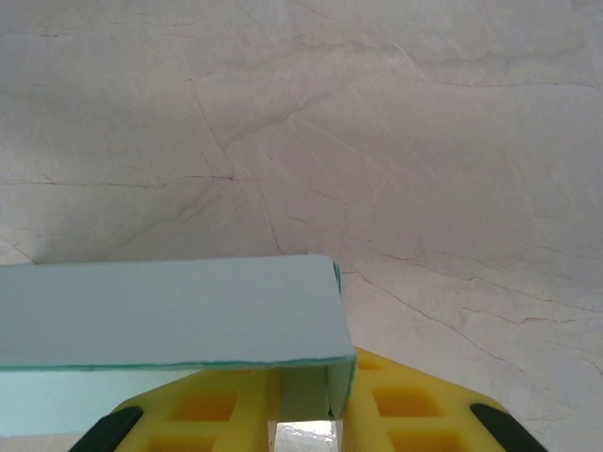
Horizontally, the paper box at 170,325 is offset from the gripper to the left.
